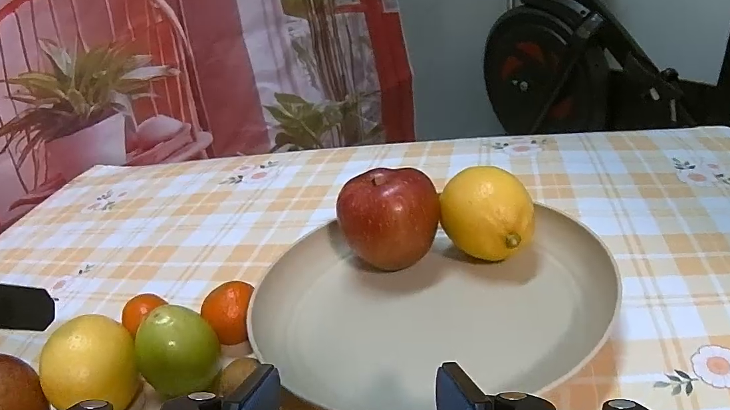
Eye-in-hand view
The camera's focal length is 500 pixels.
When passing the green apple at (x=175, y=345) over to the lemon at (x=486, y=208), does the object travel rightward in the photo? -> yes
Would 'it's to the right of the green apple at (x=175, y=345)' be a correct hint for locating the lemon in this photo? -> yes
